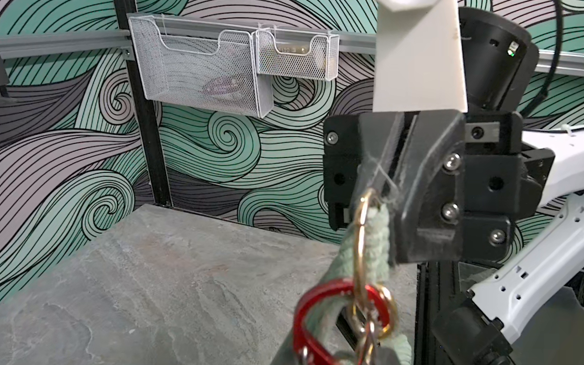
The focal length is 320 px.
In this picture, how far from the camera is the red carabiner @ (x=321, y=337)?
=> 0.088 meters.
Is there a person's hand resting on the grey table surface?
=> No, there is no hand on the table surface.
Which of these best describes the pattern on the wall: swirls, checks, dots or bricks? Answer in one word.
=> Swirls
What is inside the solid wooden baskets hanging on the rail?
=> The hanging baskets are not solid wood; they are made of silvery mesh, and the larger one has something pinkish in it.
